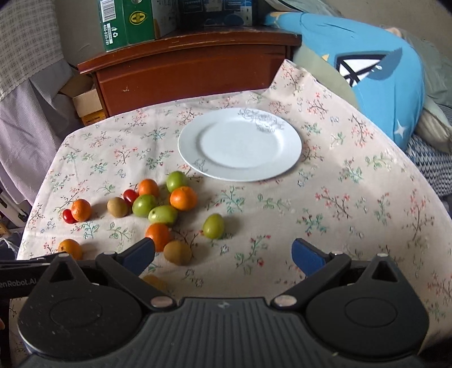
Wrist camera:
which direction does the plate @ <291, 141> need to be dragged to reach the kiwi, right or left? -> left
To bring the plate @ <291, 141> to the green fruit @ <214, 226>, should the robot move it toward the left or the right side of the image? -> left
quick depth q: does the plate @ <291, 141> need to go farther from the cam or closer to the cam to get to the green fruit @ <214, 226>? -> closer
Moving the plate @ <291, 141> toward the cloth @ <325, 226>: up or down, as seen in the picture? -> down
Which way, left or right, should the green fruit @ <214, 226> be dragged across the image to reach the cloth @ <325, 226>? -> right
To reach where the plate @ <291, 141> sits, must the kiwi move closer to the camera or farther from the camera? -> farther
